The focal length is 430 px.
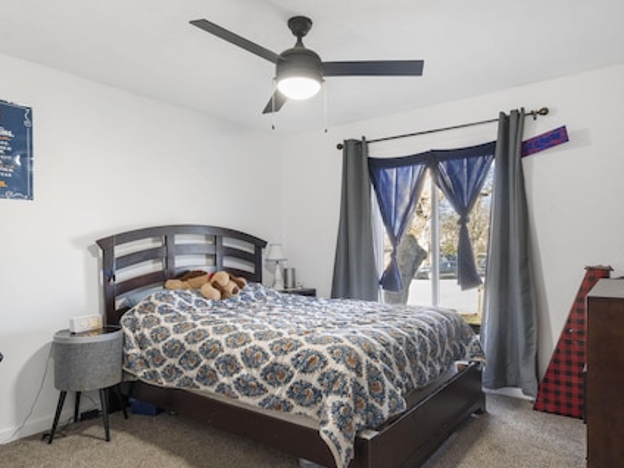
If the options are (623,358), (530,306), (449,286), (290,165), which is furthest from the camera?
(290,165)

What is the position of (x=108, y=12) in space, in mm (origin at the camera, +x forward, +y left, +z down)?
(2523, 1154, -1250)

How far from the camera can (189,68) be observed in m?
3.27

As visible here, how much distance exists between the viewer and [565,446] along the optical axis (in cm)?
265

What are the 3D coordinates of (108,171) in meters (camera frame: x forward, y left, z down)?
(3.53, 1.64, -0.50)

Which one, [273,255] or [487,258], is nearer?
[487,258]

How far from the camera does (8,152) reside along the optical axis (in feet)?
9.81

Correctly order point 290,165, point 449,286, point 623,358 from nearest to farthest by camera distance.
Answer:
point 623,358 < point 449,286 < point 290,165

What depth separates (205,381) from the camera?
2.55m

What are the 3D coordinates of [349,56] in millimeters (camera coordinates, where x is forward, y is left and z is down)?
(3066, -261, -1224)

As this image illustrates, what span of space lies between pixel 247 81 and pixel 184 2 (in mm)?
1110

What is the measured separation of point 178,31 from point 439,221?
2797 millimetres

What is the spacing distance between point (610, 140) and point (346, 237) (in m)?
2.39

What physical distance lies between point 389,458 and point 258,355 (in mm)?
837

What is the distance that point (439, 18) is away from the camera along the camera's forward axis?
8.60 ft

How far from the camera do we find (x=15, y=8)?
247 cm

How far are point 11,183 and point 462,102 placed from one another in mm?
3691

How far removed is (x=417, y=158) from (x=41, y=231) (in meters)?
3.23

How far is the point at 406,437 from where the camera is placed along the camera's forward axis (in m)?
2.18

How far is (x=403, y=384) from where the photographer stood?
7.45 ft

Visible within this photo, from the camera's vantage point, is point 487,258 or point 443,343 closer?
point 443,343

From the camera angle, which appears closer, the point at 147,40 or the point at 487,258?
the point at 147,40

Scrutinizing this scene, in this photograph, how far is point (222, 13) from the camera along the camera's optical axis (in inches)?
100
